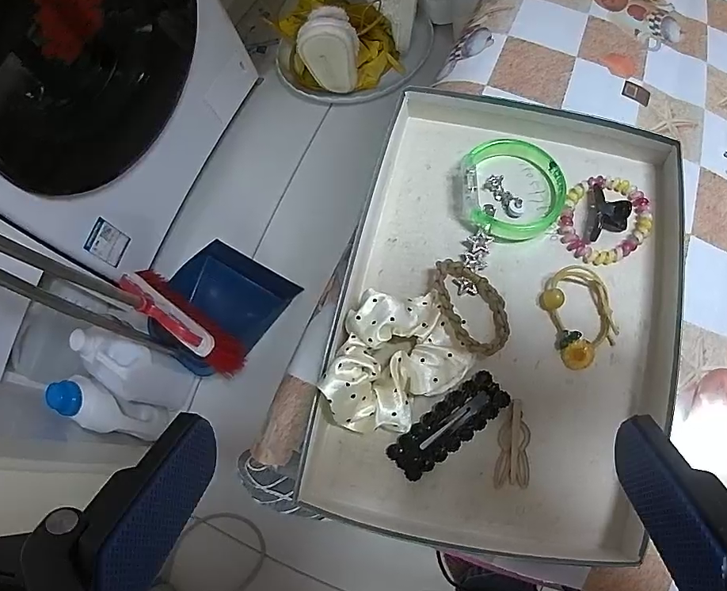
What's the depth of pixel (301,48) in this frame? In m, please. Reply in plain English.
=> From the lens, pixel (301,48) is about 0.884 metres away.
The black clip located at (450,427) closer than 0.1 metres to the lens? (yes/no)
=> no
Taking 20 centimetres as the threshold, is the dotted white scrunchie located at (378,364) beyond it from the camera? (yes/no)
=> yes
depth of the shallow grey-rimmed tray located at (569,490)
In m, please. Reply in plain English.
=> From the lens, the shallow grey-rimmed tray located at (569,490) is about 0.271 metres away.
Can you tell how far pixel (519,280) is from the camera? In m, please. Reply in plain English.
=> Pixel (519,280) has a depth from the camera of 0.312 metres.
